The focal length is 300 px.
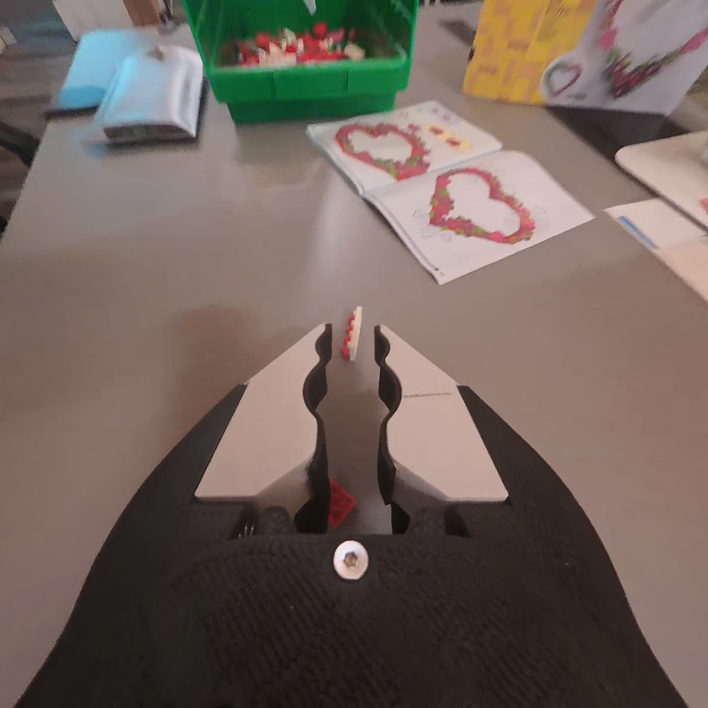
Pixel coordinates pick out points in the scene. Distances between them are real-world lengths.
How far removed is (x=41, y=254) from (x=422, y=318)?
301 millimetres

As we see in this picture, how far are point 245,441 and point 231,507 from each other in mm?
17

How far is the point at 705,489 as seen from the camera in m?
0.155

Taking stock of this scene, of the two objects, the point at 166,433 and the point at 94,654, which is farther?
the point at 166,433

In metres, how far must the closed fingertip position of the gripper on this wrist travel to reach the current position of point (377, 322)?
0.056

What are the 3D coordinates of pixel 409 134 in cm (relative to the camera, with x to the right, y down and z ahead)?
(6.1, -24.1, 32.6)

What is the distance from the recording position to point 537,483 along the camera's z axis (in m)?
0.066

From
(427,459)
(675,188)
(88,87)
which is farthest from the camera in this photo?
(88,87)

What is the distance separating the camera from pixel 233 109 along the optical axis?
1.057 feet

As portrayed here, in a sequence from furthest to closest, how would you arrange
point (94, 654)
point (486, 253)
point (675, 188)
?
point (675, 188) > point (486, 253) > point (94, 654)

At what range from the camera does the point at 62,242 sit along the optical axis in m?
0.242

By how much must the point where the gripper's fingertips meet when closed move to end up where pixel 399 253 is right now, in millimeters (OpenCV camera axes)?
(37, -68, 87)

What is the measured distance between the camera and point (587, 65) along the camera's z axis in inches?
13.03

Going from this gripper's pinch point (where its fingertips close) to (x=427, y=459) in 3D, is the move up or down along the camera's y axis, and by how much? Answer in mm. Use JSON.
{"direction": "down", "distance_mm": 39}

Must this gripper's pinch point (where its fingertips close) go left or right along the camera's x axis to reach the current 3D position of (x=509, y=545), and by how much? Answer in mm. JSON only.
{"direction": "right", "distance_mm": 29}

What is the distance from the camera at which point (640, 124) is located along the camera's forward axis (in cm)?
34.5

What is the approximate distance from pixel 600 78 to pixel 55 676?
1.859 feet

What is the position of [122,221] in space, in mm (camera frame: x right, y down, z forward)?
(-198, -114, 255)

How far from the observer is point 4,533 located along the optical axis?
143 millimetres

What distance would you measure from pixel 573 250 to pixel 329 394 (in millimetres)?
231

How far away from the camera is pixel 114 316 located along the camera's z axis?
0.677 feet

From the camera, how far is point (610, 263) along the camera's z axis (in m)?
0.235

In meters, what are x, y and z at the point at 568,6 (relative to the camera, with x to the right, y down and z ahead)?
(0.214, -0.347, 0.296)

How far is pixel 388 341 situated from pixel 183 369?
0.460 ft

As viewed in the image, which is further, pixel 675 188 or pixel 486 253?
pixel 675 188

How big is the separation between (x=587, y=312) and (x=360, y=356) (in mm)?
167
